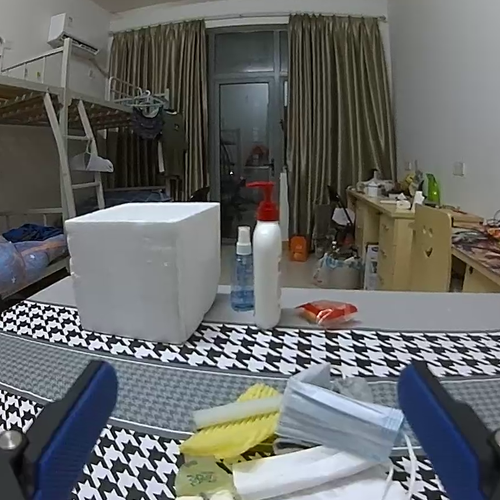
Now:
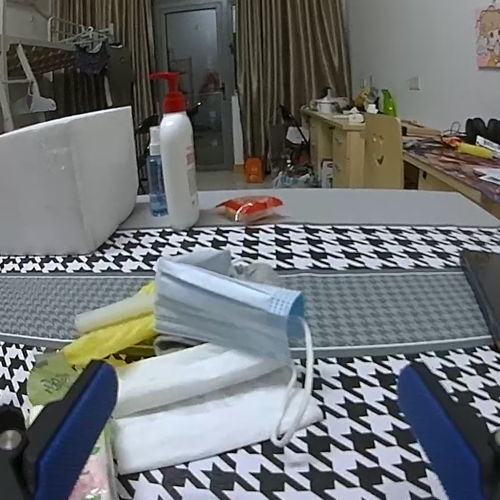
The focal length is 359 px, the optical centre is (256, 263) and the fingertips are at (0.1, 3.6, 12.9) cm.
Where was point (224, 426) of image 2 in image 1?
out of view
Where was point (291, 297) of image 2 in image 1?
[400, 416]
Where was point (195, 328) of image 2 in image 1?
[313, 434]
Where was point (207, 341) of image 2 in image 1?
[320, 444]
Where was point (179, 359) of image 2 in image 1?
[298, 459]
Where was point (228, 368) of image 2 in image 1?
[339, 467]
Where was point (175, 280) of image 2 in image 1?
[306, 398]
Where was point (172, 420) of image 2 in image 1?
out of view
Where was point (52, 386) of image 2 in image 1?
[196, 480]
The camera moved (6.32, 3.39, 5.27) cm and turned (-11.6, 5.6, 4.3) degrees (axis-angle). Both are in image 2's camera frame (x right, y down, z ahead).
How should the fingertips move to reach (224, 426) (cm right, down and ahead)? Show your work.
Same point in image 1: out of view, so can't triangulate
Depth by eye ≈ 18.1 cm
Right of the camera ≈ -1.8 cm
Down from the camera ≈ 8.9 cm
From the fingertips = (right, down, depth) - fingertips = (-1.8, 8.9, 18.1) - (0.1, 3.6, 12.9) = (-1.9, 5.3, 5.2) cm
Between the fingers? no
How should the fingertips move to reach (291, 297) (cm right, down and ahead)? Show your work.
Same point in image 1: (400, 416)
Lens distortion: too large to triangulate
Depth by eye ≈ 18.4 cm
Right of the camera = (x - centre x) × depth / focal length = (291 - 256) × 18.4 / 359 = 1.8 cm
Down from the camera = (y - centre y) × depth / focal length = (297 - 263) × 18.4 / 359 = 1.7 cm
From the fingertips = (right, down, depth) - fingertips = (1.8, 1.7, 18.4) - (0.1, 3.6, 12.9) = (1.7, -1.9, 5.5) cm
Between the fingers? no
